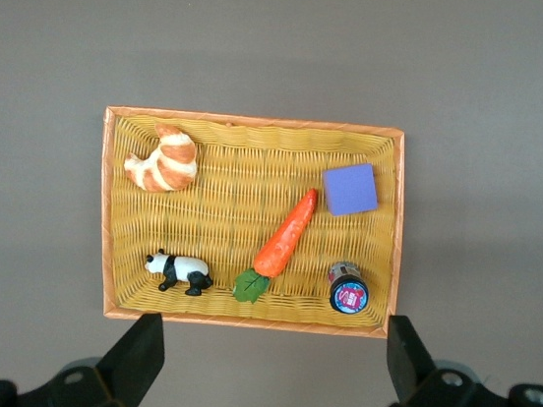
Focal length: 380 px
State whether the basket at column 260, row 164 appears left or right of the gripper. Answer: left
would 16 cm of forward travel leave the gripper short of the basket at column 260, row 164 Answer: yes
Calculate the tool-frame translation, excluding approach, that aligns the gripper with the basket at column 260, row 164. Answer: left 4.7 cm; up 7.0 cm
